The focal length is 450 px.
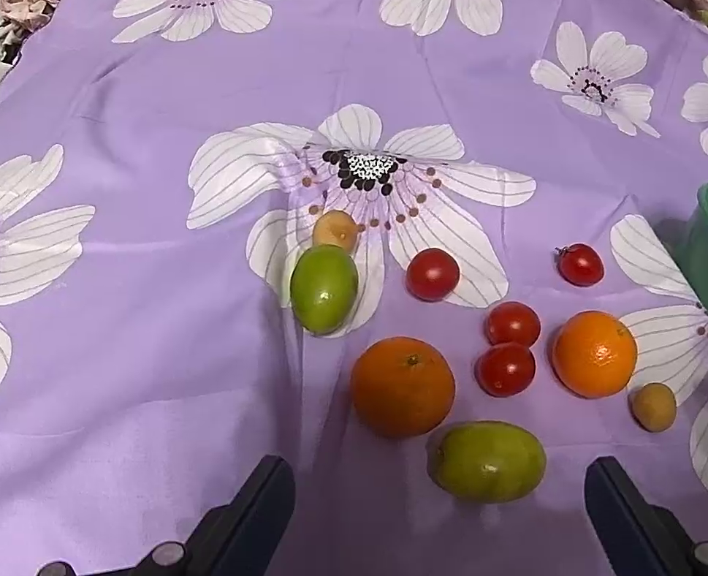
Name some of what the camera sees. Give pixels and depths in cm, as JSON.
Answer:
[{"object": "small tan round fruit", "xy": [336, 231], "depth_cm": 24.4}, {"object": "brighter orange", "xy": [595, 354], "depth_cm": 19.5}, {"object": "dark orange", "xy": [402, 387], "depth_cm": 16.9}, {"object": "green oval fruit", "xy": [487, 461], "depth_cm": 15.3}]

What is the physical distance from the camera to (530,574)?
0.472ft

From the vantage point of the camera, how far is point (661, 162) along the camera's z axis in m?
0.471

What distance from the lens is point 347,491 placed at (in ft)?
0.546

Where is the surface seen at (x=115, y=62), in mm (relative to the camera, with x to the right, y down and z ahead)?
(-269, -247, 393)

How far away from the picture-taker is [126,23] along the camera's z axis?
1.497 feet

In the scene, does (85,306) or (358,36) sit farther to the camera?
(358,36)

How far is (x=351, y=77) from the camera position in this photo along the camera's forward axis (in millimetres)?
424

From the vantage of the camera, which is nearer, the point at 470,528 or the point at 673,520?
the point at 673,520

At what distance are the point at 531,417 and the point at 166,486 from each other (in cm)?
16.8

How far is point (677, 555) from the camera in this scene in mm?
54

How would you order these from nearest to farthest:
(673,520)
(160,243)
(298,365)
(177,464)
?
(673,520) < (177,464) < (298,365) < (160,243)

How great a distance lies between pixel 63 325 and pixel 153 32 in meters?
0.428

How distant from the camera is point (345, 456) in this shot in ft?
0.581

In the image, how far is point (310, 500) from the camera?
15.8 cm

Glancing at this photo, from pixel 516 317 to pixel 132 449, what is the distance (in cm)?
18.8

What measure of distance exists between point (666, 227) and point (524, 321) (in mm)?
264

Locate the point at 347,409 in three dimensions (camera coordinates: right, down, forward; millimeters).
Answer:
(-4, 53, 192)
